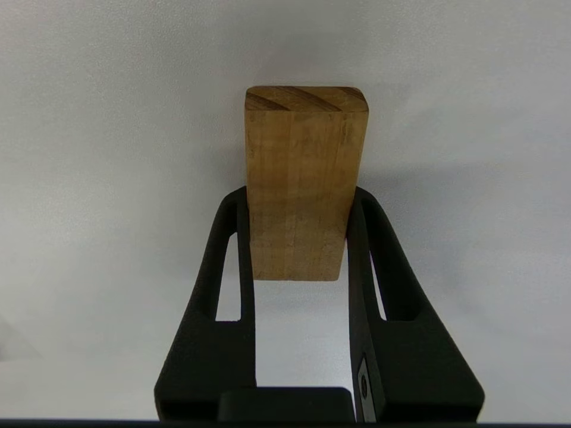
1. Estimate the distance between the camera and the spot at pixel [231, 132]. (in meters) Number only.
0.133
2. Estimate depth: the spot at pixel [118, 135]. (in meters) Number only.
0.132
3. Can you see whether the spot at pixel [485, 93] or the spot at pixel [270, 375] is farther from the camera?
spot at pixel [270, 375]
